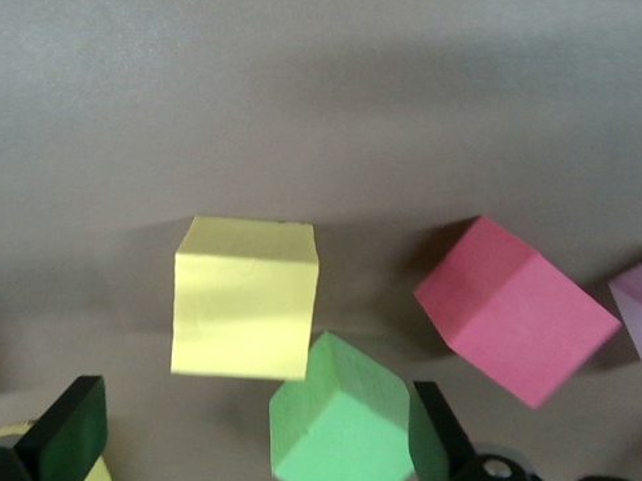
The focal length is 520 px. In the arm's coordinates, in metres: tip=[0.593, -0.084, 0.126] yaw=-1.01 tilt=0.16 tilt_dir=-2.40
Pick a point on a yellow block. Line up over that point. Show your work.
Yellow block: at (247, 273)
Where the gripper would land: (262, 309)
Gap right in the picture ≈ -0.006 m
Gap up in the picture ≈ 0.018 m
Picture right, in the arm's axes = (cos(yaw), sin(yaw)) = (cos(-1.01), sin(-1.01)) = (0.532, -0.847)
Picture up, in the arm's axes = (-sin(yaw), cos(yaw)) = (0.847, 0.532)
Move = gap right × picture right + gap up × picture up = -0.006 × (0.532, -0.847) + 0.018 × (0.847, 0.532) = (0.012, 0.015) m
Target = tip + move = (0.593, -0.084) + (0.012, 0.015) = (0.605, -0.069) m
Length of the move = √(0.012² + 0.015²) = 0.019 m
Lined up to begin with (within 0.02 m)? 0.019 < 0.02, so yes
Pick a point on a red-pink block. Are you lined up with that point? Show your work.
Red-pink block: at (501, 305)
Where the gripper would land: (262, 309)
Gap right in the picture ≈ 0.110 m
Gap up in the picture ≈ -0.003 m
Picture right, in the arm's axes = (cos(yaw), sin(yaw)) = (cos(-1.01), sin(-1.01)) = (0.532, -0.847)
Picture up, in the arm's axes = (-sin(yaw), cos(yaw)) = (0.847, 0.532)
Move = gap right × picture right + gap up × picture up = 0.110 × (0.532, -0.847) + (-0.003) × (0.847, 0.532) = (0.056, -0.095) m
Target = tip + move = (0.593, -0.084) + (0.056, -0.095) = (0.649, -0.179) m
Length of the move = √(0.056² + (-0.095)²) = 0.110 m
Lined up (within 0.02 m)? 0.110 ≥ 0.02, so no
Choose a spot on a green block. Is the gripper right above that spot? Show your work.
Green block: at (337, 420)
Where the gripper would land: (262, 309)
Gap right in the picture ≈ 0.034 m
Gap up in the picture ≈ -0.062 m
Picture right, in the arm's axes = (cos(yaw), sin(yaw)) = (cos(-1.01), sin(-1.01)) = (0.532, -0.847)
Picture up, in the arm's axes = (-sin(yaw), cos(yaw)) = (0.847, 0.532)
Move = gap right × picture right + gap up × picture up = 0.034 × (0.532, -0.847) + (-0.062) × (0.847, 0.532) = (-0.034, -0.062) m
Target = tip + move = (0.593, -0.084) + (-0.034, -0.062) = (0.559, -0.146) m
Length of the move = √((-0.034)² + (-0.062)²) = 0.071 m
Lined up (within 0.02 m)? 0.071 ≥ 0.02, so no
